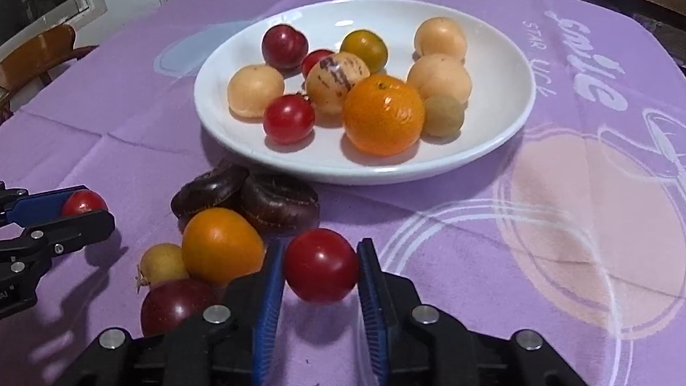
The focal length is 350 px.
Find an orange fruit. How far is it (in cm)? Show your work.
Position in the image: (381, 110)
Opposite edges: (343, 107), (423, 124)
Size in the image = √((423 − 343)² + (124 − 107)²) = 82 px
True size ≈ 4.5 cm
Depth = focal length × true size ÷ size in the image = 350 × 4.5 ÷ 82 = 19.2 cm
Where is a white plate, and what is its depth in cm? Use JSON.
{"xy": [500, 105], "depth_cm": 21.4}
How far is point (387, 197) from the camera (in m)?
0.191
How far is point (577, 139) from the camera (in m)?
0.204
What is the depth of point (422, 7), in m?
0.311
